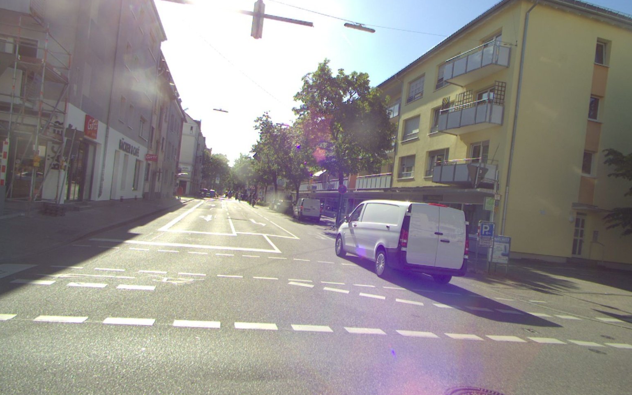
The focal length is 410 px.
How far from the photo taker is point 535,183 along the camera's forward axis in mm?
19618

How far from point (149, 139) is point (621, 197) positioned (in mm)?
30273

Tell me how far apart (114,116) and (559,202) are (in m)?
22.8

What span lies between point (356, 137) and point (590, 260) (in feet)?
47.2

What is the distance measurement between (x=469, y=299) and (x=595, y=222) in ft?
52.6

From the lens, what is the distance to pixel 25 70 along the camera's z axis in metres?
13.0

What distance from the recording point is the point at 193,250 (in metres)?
11.1

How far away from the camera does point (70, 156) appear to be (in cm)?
1424

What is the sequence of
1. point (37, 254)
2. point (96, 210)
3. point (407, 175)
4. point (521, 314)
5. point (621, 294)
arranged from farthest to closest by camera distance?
point (407, 175) > point (96, 210) > point (621, 294) > point (37, 254) > point (521, 314)

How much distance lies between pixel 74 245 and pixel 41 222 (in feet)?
10.2

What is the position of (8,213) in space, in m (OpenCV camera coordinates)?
(-9.24, 0.45, 12.35)

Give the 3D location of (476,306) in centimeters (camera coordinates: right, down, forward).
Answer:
(316, 207, 786)

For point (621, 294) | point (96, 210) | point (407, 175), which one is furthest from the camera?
point (407, 175)

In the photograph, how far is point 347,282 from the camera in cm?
874

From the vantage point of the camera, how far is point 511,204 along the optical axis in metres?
19.3

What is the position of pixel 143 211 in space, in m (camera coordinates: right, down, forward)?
(-9.61, 0.79, 22.72)

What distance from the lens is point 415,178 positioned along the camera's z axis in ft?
91.7

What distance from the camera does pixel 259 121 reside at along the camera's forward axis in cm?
5753

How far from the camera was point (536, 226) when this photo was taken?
19661 millimetres

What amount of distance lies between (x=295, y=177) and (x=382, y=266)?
32.9m

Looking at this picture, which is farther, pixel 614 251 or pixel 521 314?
pixel 614 251

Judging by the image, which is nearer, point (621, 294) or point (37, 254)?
point (37, 254)

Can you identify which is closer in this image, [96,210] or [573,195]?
[96,210]
